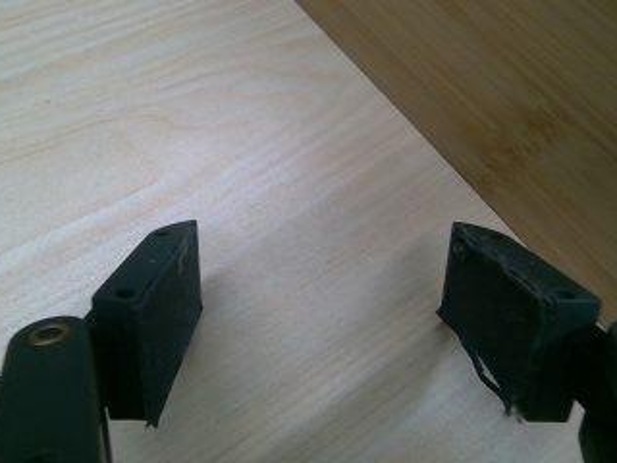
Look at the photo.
Please give distance of the point at (78, 164) from the point at (193, 188).
A: 1.4 in B: 2.4 in
A
What is the depth value of the point at (461, 328)?
A: 0.9 in B: 1.5 in C: 3.7 in D: 2.3 in
C
Estimate how far from the lens the point at (380, 51) is.
A: 5.2 in B: 10.8 in C: 7.5 in D: 3.6 in
A
